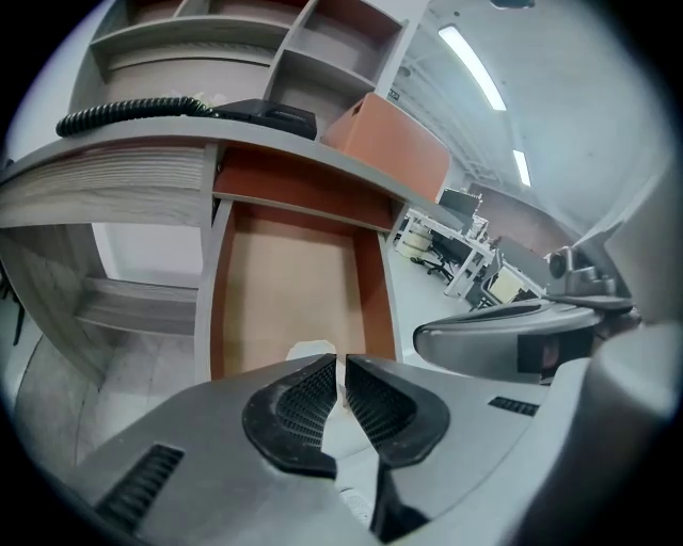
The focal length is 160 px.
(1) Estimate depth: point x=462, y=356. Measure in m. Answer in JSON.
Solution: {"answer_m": 0.065}
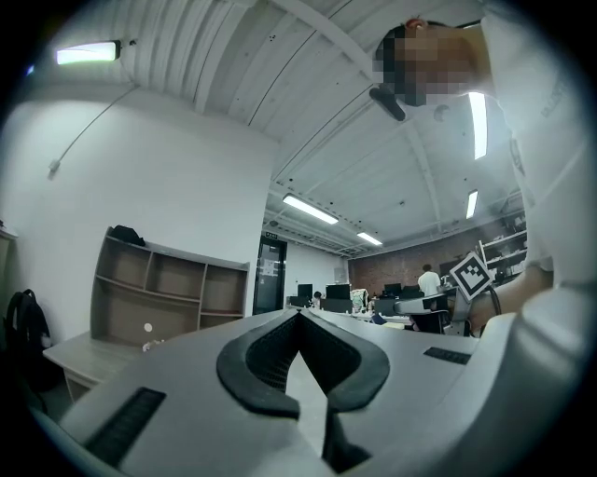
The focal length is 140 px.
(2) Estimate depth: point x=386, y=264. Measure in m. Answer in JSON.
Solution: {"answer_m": 4.386}
